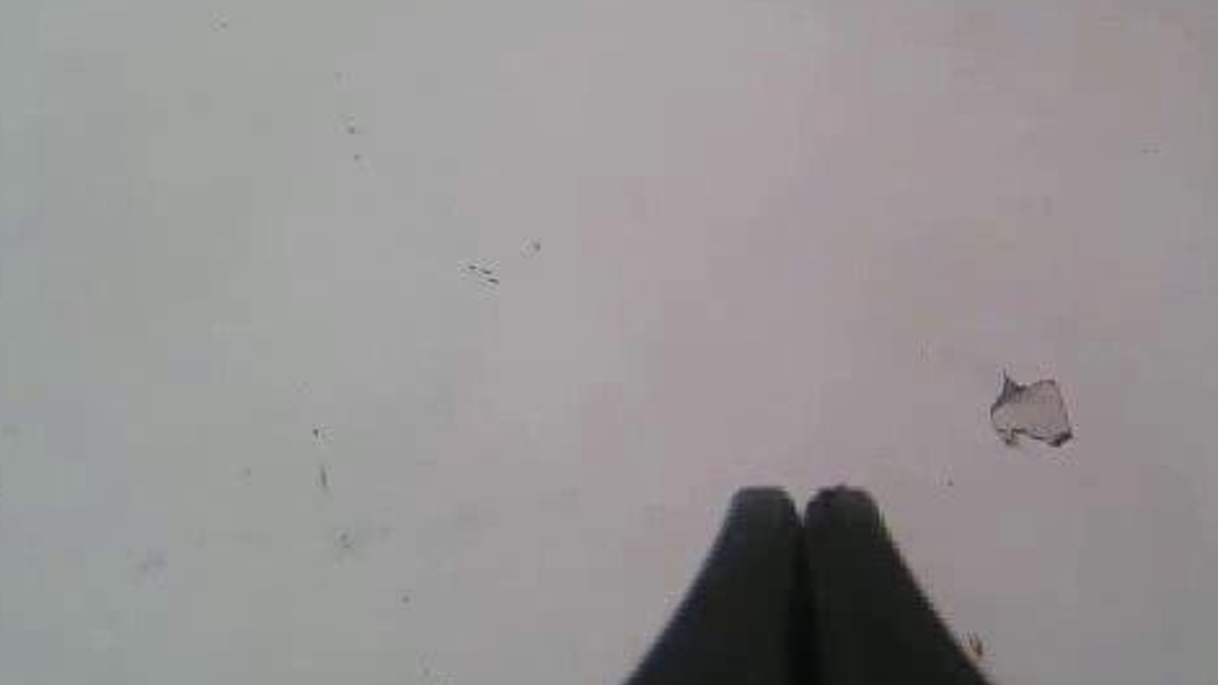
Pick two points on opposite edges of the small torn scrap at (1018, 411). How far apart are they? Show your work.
Real size ≈ 1.9 cm
Opposite edges: (991, 411), (1064, 411)
Size in the image = 1064 - 991 = 73 px
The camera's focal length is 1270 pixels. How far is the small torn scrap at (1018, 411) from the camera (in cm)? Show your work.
Depth = focal length · real size / size in the image = 1270 · 1.9 / 73 = 33.1 cm
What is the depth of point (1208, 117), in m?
0.430
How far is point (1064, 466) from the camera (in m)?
0.307
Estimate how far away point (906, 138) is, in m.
0.392
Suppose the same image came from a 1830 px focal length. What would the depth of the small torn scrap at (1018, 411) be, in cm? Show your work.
Depth = focal length · real size / size in the image = 1830 · 1.9 / 73 = 47.6 cm
